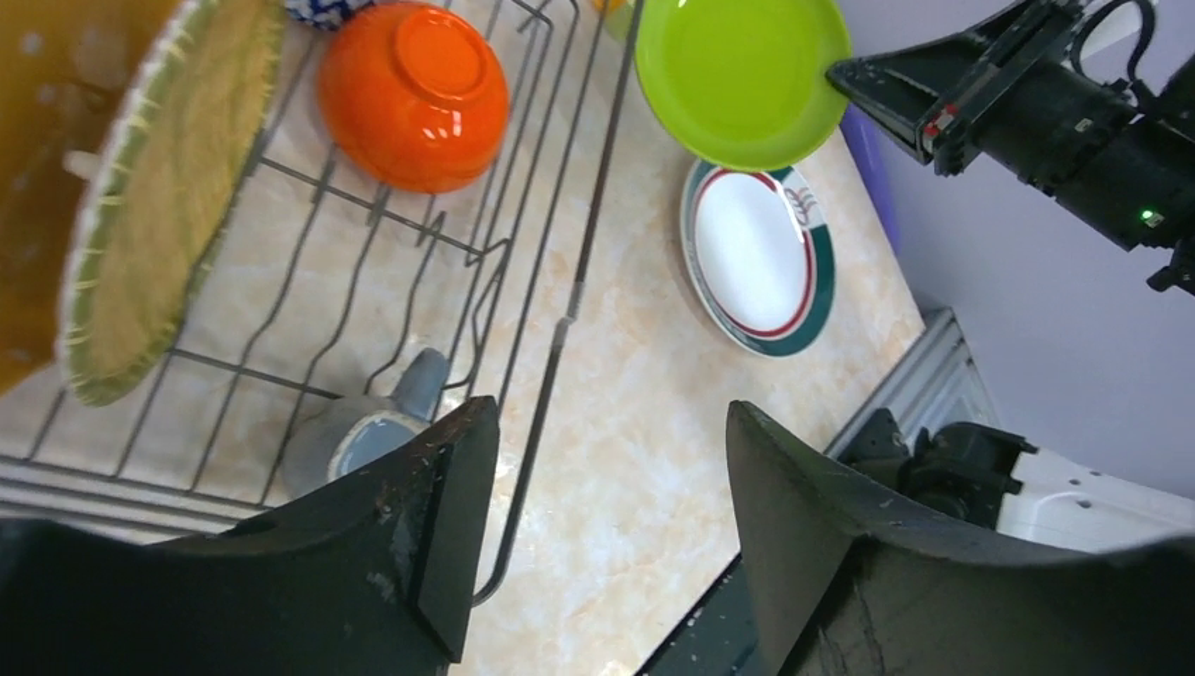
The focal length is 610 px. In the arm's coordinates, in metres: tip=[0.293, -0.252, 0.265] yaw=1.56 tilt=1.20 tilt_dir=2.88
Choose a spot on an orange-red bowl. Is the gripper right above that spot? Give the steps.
Orange-red bowl: at (412, 83)
Going straight down, the gripper lands at: (371, 460)
Error right in the image: about -0.019 m (measured in the arm's xy plane; from this camera angle, the point appears right of the landing spot)
Error up in the image: about 0.186 m
Image right, in the arm's axes = (cos(yaw), sin(yaw)) = (cos(1.56), sin(1.56)) = (0.011, 1.000)
Image up, in the arm's axes = (-sin(yaw), cos(yaw)) = (-1.000, 0.011)
Move = error right * image right + error up * image up = -0.019 * (0.011, 1.000) + 0.186 * (-1.000, 0.011) = (-0.186, -0.017) m
Target = tip + move = (0.293, -0.252) + (-0.186, -0.017) = (0.107, -0.269) m
Distance to move = sqrt((-0.186)^2 + (-0.017)^2) = 0.187 m
Lined up (within 0.02 m)? 0.187 >= 0.02, so no
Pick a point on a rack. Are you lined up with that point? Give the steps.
Rack: at (371, 273)
Going straight down, the gripper lands at: (371, 460)
Error right in the image: about -0.013 m
Error up in the image: about 0.108 m
Image right, in the arm's axes = (cos(yaw), sin(yaw)) = (cos(1.56), sin(1.56)) = (0.011, 1.000)
Image up, in the arm's axes = (-sin(yaw), cos(yaw)) = (-1.000, 0.011)
Move = error right * image right + error up * image up = -0.013 * (0.011, 1.000) + 0.108 * (-1.000, 0.011) = (-0.108, -0.012) m
Target = tip + move = (0.293, -0.252) + (-0.108, -0.012) = (0.185, -0.264) m
Distance to move = sqrt((-0.108)^2 + (-0.012)^2) = 0.109 m
Lined up (within 0.02 m)? 0.109 >= 0.02, so no
